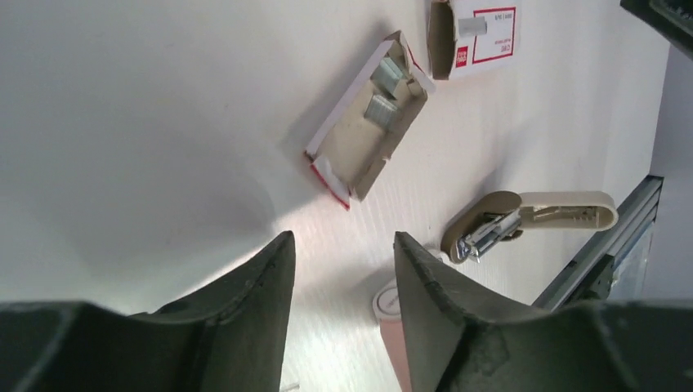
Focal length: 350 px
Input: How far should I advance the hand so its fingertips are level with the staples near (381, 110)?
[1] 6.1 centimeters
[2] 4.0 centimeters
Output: [1] 6.1 centimeters
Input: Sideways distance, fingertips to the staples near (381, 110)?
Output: 1.8 centimeters to the right.
